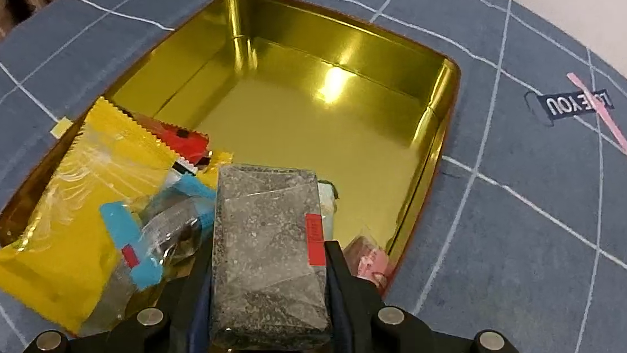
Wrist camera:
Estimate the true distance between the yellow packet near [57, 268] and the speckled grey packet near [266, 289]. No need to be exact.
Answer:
85 mm
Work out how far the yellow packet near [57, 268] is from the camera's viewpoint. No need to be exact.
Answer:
114 mm
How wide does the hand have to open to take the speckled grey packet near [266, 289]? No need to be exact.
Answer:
33 mm
